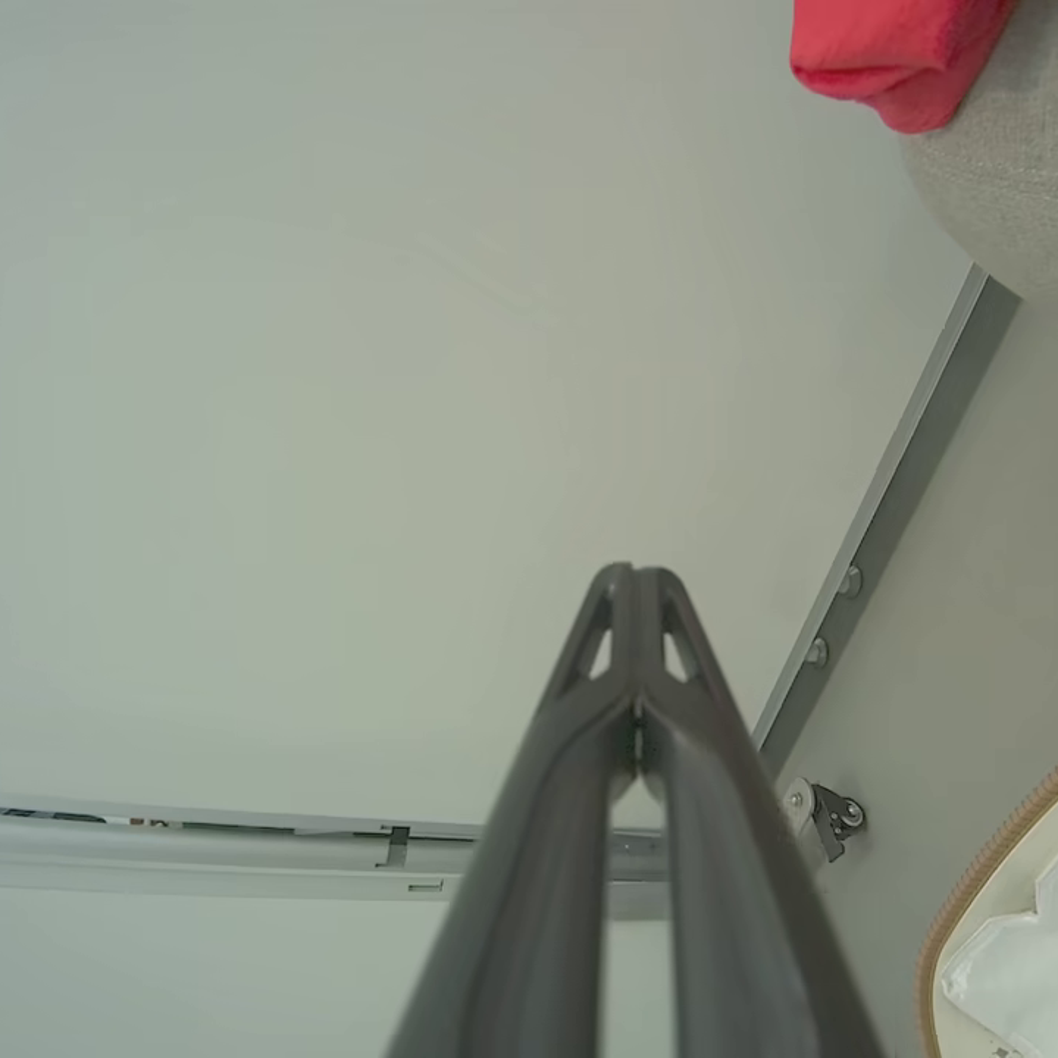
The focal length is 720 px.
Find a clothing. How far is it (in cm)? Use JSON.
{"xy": [892, 58], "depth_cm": 23.3}
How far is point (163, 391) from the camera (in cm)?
59.6
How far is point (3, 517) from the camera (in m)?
0.624
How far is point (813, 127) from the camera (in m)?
0.568
